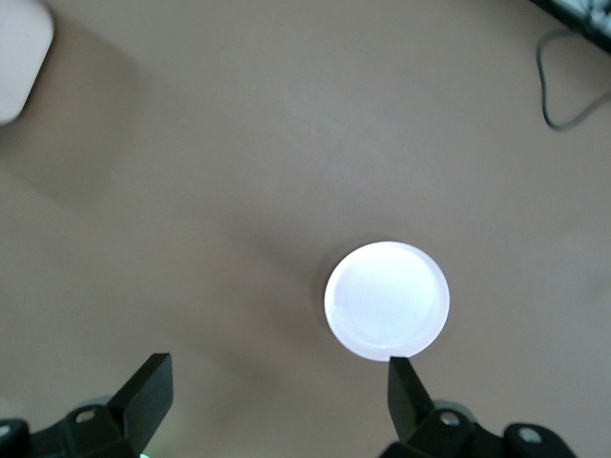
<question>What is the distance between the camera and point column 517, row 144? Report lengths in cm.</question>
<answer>52.7 centimetres, roughly.</answer>
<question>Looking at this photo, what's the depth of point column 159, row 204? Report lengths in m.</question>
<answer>The camera is 0.572 metres from point column 159, row 204.</answer>
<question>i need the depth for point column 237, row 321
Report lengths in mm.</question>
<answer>Somewhere near 590 millimetres.</answer>
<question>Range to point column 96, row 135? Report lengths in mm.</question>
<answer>Around 563 millimetres.</answer>
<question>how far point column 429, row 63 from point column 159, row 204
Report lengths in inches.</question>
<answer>Approximately 17.7 inches.</answer>
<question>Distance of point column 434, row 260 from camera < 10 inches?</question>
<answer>no</answer>
